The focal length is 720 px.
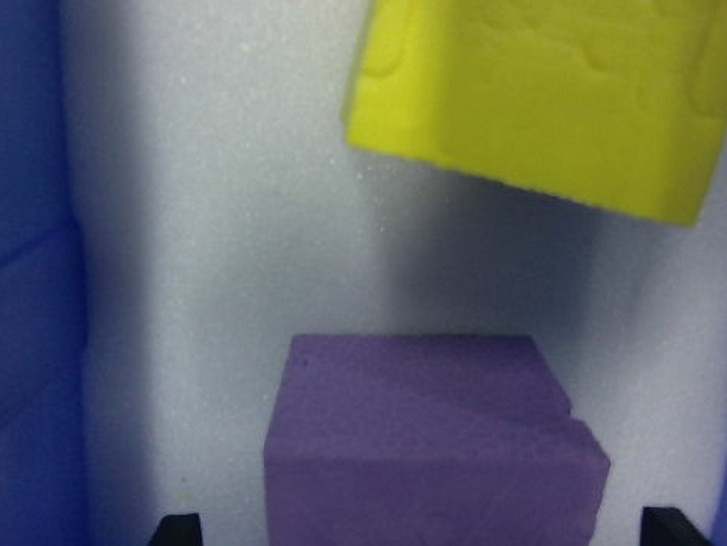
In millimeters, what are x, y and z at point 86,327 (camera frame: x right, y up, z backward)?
(-71, -14, -185)

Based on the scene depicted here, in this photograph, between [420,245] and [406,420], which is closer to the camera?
[406,420]

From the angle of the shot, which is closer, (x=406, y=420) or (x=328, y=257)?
(x=406, y=420)

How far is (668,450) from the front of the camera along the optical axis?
7.73 inches

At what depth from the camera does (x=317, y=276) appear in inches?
7.18

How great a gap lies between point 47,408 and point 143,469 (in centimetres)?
3.7

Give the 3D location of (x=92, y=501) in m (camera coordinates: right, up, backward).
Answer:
(-0.075, -0.063, -0.199)

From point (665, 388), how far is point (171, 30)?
154 millimetres

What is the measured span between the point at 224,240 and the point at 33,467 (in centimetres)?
6.9

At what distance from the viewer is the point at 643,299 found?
0.184 metres

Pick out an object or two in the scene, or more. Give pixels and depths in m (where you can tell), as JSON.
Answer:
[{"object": "yellow block", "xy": [572, 36]}, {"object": "purple block", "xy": [432, 487], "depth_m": 0.131}]

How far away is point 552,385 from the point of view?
162 mm

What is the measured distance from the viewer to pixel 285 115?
17.1cm

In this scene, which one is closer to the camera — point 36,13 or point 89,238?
point 36,13

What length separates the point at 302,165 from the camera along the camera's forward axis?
175 mm

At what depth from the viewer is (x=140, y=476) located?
0.197 m

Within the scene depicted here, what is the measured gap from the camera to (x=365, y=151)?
17.4 cm
